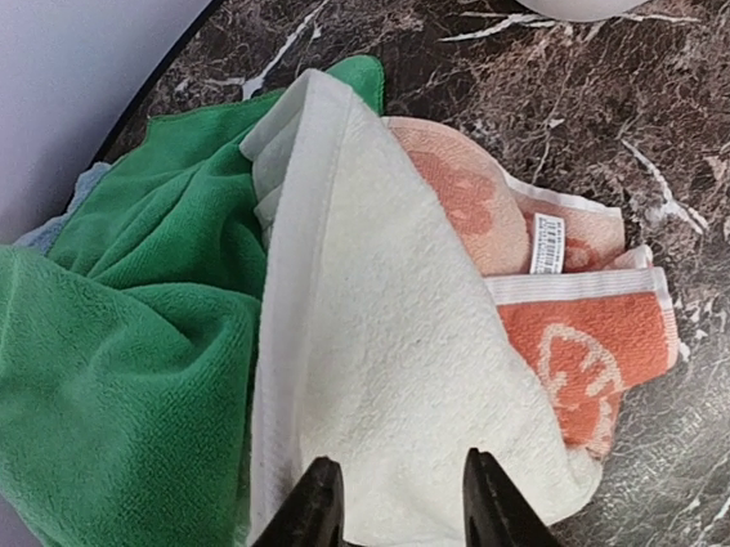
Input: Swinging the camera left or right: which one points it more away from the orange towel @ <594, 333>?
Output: left
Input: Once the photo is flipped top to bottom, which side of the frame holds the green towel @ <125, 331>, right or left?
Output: left
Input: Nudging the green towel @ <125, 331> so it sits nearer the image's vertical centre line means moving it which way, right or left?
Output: right
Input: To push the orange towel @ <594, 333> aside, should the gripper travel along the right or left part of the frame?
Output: right
